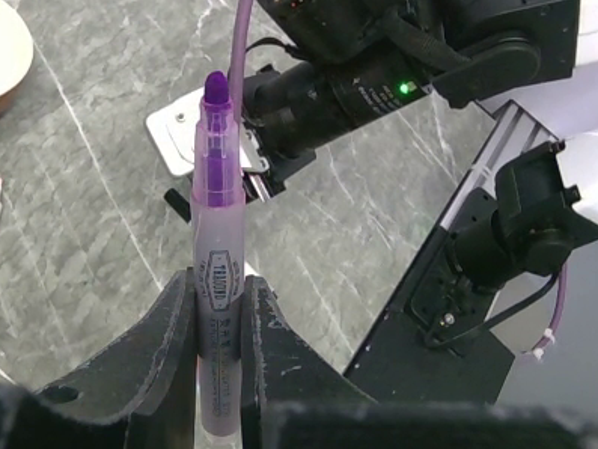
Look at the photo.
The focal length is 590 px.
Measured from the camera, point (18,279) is 38.9 cm away.
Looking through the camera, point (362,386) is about 47.7 cm away.
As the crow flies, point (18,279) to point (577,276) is 57.1 cm.
